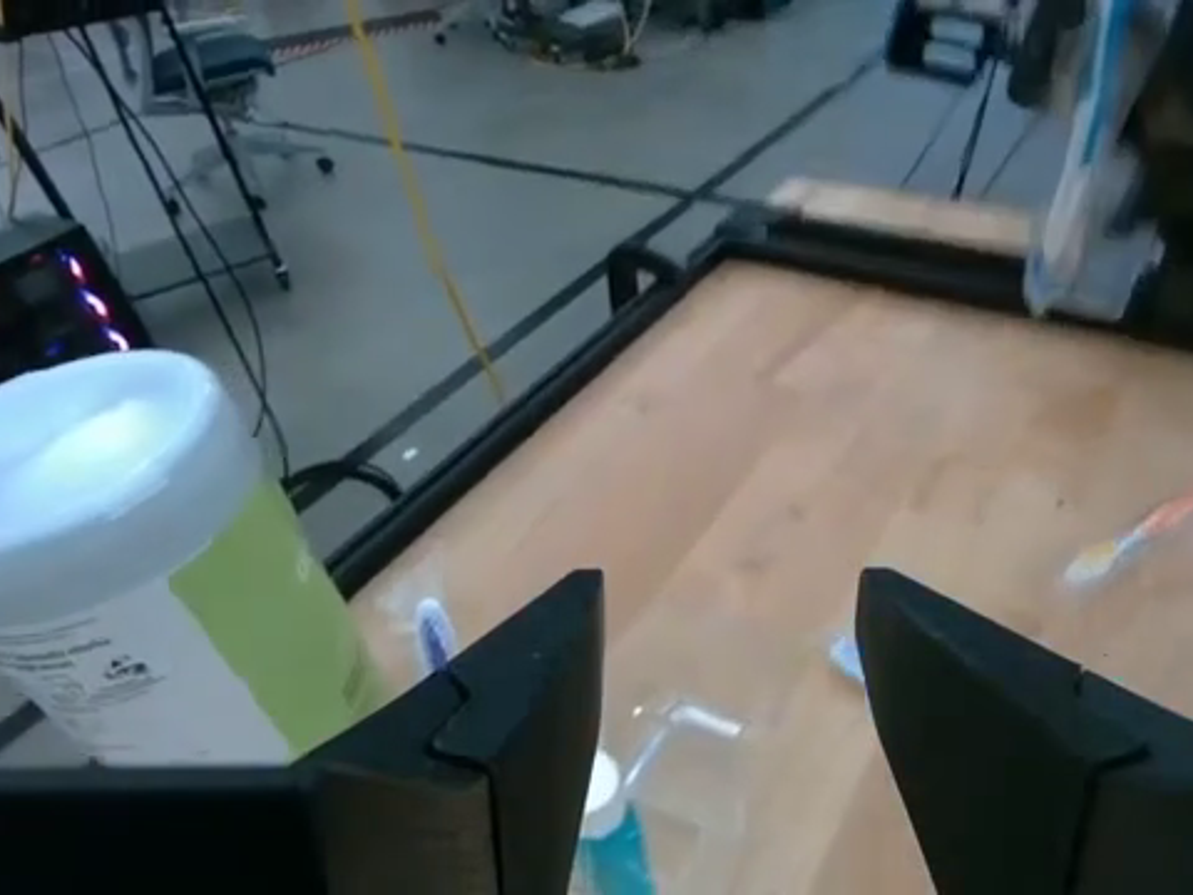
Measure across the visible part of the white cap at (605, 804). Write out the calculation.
Actual size ≈ 2.4 cm
Endpoints: (599, 835), (614, 762)
Size in pixels = sqrt((614 - 599)^2 + (835 - 762)^2) = 75 px
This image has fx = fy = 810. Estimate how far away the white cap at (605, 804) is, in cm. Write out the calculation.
Depth = focal length * actual size / size in pixels = 810 * 2.4 / 75 = 25.9 cm
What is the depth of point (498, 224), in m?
2.950
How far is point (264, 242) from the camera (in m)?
2.823
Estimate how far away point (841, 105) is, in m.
3.493
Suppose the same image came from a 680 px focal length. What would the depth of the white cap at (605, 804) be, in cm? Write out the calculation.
Depth = focal length * actual size / size in pixels = 680 * 2.4 / 75 = 21.8 cm
